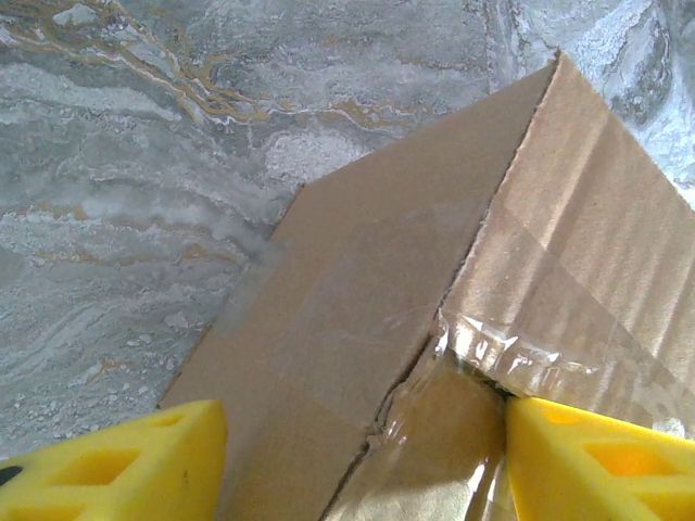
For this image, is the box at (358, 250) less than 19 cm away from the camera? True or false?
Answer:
true
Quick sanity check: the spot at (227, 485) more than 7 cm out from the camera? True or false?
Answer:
true
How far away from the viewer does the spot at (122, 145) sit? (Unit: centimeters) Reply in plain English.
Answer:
The camera sees the spot at (122, 145) at a depth of 19.4 cm.
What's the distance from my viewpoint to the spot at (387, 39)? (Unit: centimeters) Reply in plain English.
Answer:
Measured from the camera, the spot at (387, 39) is 25.7 cm away.
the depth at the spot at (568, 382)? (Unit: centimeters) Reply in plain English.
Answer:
The range from the camera to the spot at (568, 382) is 9.3 cm.
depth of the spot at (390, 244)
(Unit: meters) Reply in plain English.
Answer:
The spot at (390, 244) has a depth from the camera of 0.109 m.
